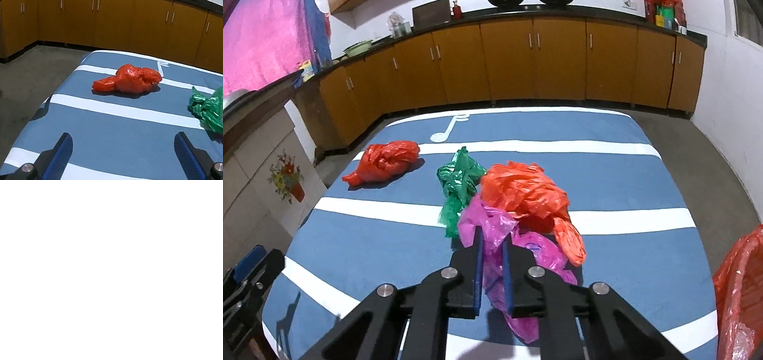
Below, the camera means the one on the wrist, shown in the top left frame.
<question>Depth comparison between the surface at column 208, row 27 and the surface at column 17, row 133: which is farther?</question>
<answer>the surface at column 208, row 27</answer>
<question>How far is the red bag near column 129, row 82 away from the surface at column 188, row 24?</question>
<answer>1484 millimetres</answer>
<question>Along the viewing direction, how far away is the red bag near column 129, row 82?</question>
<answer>292 millimetres</answer>
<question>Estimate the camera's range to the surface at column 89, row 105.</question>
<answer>273 millimetres</answer>
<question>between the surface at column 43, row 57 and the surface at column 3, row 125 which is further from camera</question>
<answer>the surface at column 43, row 57</answer>
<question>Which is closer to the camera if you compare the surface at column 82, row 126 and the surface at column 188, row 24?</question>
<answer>the surface at column 82, row 126</answer>
